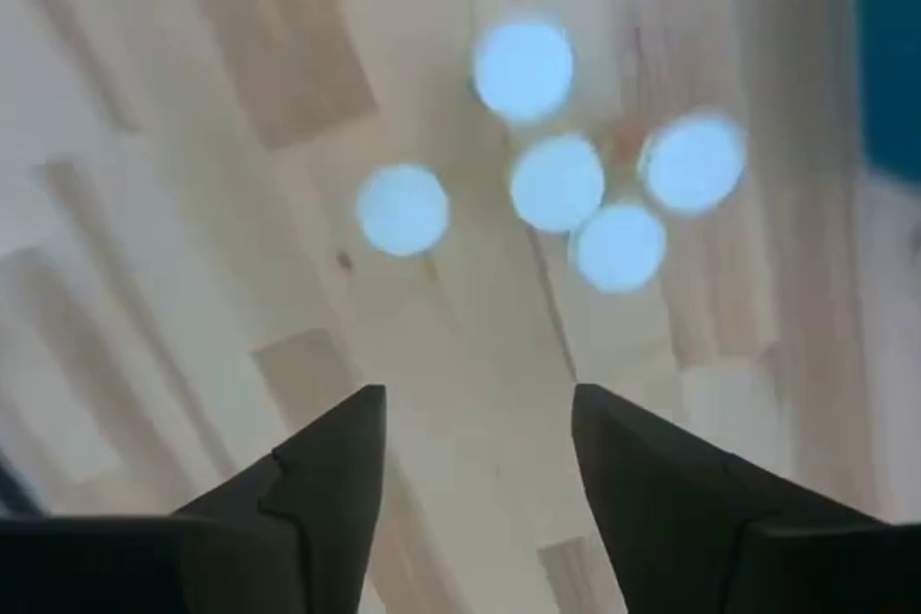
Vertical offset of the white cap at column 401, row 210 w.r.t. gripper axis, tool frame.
The white cap at column 401, row 210 is 26mm up.

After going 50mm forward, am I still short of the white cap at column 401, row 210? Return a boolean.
True

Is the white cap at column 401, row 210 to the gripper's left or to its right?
Left, that's it.

